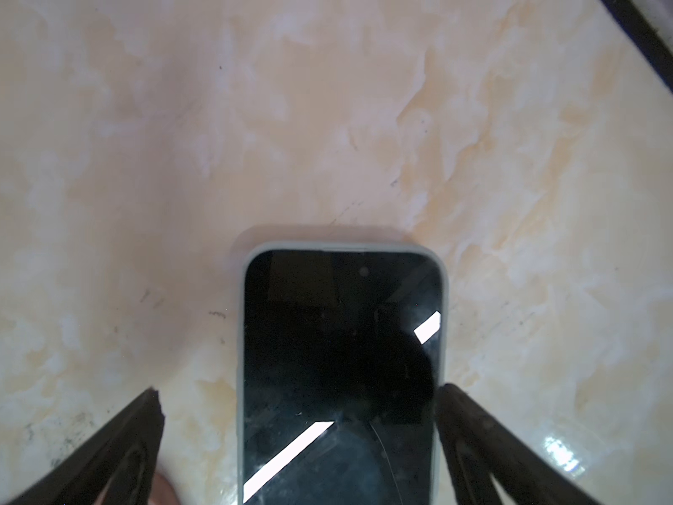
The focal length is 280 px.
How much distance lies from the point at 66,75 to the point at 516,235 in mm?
181

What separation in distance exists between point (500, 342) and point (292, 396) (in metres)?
0.085

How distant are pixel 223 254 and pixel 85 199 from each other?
0.056m

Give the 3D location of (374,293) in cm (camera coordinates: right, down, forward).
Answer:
(1.3, 1.4, 11.0)

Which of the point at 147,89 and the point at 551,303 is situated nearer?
the point at 147,89

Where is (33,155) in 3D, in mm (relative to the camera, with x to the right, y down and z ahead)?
(-115, -34, 91)

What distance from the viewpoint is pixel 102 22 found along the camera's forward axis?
3.58 inches

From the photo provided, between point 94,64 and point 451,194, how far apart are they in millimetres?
143

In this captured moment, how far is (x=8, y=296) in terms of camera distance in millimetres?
95

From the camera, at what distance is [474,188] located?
0.382ft

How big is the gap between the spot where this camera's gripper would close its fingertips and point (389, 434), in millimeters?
45

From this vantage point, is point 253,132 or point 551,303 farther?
point 551,303

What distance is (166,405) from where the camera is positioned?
0.107 meters

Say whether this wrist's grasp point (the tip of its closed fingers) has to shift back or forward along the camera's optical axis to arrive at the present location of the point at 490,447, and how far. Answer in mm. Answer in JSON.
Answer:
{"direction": "back", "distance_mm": 18}

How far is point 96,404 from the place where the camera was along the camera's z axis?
10.4 cm

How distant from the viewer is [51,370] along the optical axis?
10.0 centimetres

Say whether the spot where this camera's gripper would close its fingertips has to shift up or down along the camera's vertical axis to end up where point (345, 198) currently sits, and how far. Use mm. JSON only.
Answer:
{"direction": "up", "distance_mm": 66}

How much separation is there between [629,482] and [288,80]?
0.664ft

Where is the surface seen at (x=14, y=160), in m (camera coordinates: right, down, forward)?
(-0.123, -0.033, 0.091)

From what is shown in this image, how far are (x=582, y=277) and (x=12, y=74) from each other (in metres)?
0.231

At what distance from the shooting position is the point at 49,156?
92mm

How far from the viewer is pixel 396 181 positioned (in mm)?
112

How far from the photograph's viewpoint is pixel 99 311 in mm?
100

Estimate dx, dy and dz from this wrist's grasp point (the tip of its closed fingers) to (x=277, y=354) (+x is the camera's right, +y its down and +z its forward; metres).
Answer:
(-0.009, -0.010, 0.012)
